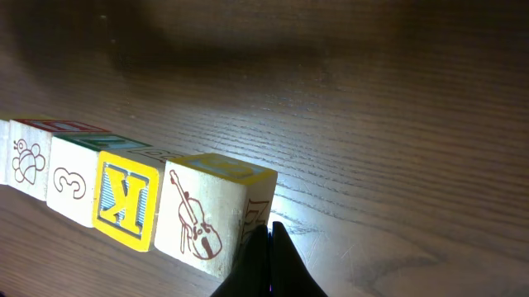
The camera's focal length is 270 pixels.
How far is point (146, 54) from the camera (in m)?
0.196
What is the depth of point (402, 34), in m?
0.156
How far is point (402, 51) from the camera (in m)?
0.159
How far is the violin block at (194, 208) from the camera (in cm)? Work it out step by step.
Real size ≈ 3.3 cm
Edges: (161, 199), (255, 226)
Apparent size = √((255 − 161)² + (226 − 199)²) = 98 px
Distance = focal length × real size ÷ apparent size = 270 × 3.3 ÷ 98 = 9.1 cm
